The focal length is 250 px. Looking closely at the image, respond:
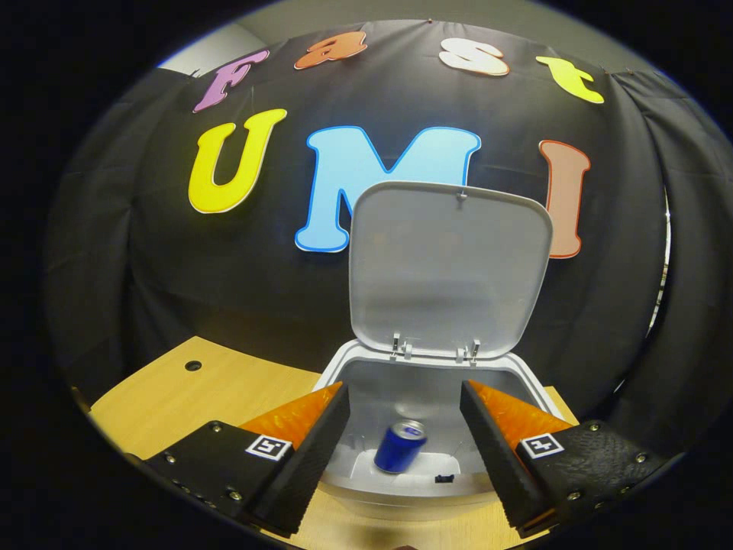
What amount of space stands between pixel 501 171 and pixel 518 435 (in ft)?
1.585

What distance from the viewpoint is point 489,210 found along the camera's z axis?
182 millimetres

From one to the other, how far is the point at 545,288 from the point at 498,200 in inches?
15.98

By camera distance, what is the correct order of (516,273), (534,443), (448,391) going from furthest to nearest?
(448,391)
(516,273)
(534,443)

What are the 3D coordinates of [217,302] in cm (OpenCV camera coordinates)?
(-42.4, 8.0, 58.6)

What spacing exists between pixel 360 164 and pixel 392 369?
1.326ft

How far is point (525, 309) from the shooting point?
0.205m

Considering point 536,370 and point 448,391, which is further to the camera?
point 536,370

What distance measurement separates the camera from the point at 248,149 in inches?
18.03

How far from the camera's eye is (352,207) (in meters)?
0.446

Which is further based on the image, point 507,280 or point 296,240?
point 296,240

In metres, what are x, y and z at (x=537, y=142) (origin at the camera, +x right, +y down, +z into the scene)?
(0.344, -0.332, 0.346)

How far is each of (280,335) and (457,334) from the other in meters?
0.470

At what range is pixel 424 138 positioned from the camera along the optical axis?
39.1 centimetres

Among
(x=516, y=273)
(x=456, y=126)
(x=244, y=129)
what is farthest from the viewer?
(x=244, y=129)

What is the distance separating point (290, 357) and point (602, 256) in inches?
33.73

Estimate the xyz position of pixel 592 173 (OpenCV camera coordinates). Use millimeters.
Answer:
(518, -291, 333)

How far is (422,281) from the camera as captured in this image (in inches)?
8.67

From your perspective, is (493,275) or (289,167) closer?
(493,275)

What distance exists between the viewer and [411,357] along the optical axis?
0.248m

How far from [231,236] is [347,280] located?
0.323 metres

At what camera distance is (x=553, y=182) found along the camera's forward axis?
0.361 meters

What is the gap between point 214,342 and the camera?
63.0 centimetres
